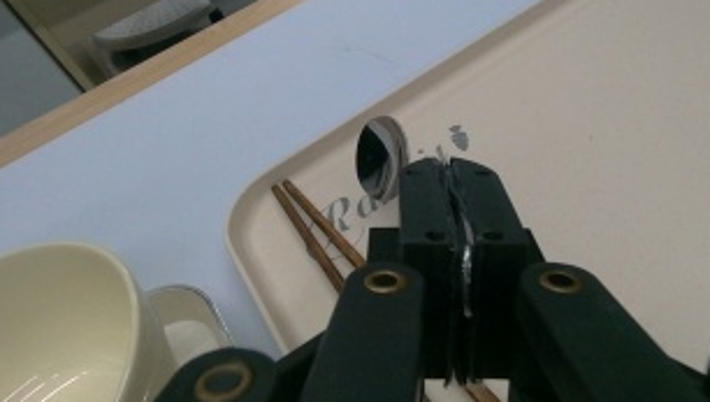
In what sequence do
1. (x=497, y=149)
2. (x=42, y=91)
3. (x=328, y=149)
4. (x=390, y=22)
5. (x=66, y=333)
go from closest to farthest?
(x=66, y=333)
(x=497, y=149)
(x=328, y=149)
(x=390, y=22)
(x=42, y=91)

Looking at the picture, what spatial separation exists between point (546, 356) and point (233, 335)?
183 millimetres

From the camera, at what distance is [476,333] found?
82 mm

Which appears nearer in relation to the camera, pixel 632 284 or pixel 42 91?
pixel 632 284

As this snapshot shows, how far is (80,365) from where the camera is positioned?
0.214 m

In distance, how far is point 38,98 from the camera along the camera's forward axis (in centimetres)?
128.1

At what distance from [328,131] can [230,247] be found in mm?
82

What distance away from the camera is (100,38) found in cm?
175.8

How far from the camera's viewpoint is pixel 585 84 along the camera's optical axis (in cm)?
25.6

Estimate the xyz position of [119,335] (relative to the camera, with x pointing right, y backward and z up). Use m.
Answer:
(-0.092, -0.207, -0.052)

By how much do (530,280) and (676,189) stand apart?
6.75 inches

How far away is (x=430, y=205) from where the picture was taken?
0.092m

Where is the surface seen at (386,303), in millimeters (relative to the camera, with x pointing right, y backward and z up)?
(4, -68, -14)

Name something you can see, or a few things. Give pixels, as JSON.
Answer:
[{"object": "metal spoon", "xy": [381, 154]}]

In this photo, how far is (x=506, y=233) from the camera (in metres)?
0.081

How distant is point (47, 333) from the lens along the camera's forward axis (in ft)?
0.682

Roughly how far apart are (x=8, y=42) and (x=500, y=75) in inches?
50.76

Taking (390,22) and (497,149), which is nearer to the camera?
(497,149)
